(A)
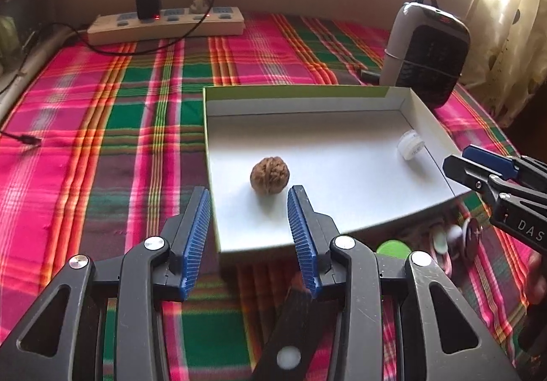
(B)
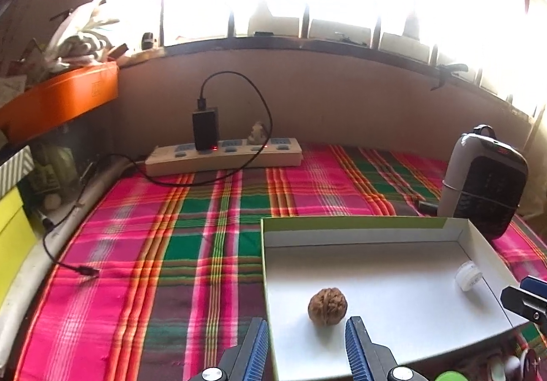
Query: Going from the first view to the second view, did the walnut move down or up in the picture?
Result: down
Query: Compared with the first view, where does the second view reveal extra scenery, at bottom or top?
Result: top
